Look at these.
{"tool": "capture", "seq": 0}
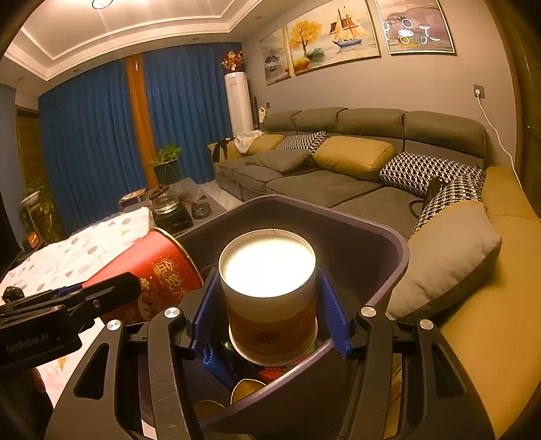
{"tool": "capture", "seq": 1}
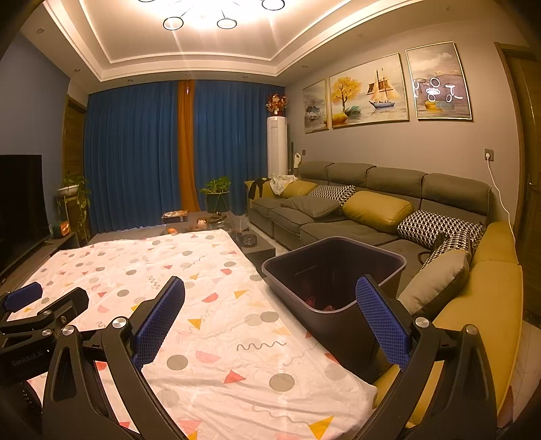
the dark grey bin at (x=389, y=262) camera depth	1.3 feet.
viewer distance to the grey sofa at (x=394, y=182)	5.5 feet.
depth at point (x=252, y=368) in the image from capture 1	0.8 feet.
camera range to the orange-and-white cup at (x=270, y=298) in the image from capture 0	0.3 feet.
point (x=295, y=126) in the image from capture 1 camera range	11.1 feet.
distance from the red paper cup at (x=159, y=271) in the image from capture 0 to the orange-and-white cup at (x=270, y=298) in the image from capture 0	0.3 feet.
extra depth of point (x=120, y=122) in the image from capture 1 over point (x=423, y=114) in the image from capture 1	3.6 feet.
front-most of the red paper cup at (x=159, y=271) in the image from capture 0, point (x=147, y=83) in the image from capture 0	The red paper cup at (x=159, y=271) in the image from capture 0.
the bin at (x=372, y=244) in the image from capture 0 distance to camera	0.6 feet.
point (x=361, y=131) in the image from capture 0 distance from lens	4.9 feet.
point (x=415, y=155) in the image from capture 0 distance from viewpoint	3.3 feet.
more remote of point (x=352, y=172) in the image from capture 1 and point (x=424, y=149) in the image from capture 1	Point (x=352, y=172) in the image from capture 1.
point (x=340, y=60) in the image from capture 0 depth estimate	5.0 feet.
